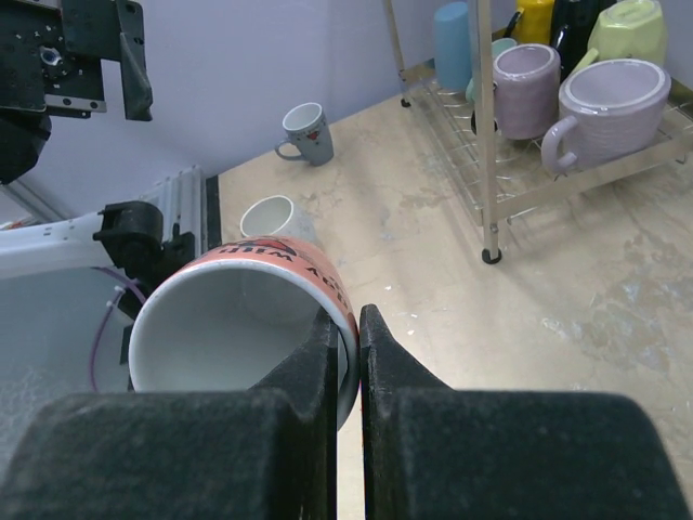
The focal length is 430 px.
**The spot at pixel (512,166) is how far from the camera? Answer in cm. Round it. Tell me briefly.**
About 60 centimetres.

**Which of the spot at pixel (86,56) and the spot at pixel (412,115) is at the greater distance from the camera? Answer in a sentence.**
The spot at pixel (412,115) is more distant.

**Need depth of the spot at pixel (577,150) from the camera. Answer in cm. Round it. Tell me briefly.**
About 47 centimetres.

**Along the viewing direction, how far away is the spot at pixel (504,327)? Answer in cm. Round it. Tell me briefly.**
46 centimetres, roughly.

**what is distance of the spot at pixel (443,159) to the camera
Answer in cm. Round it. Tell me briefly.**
65 centimetres from the camera.

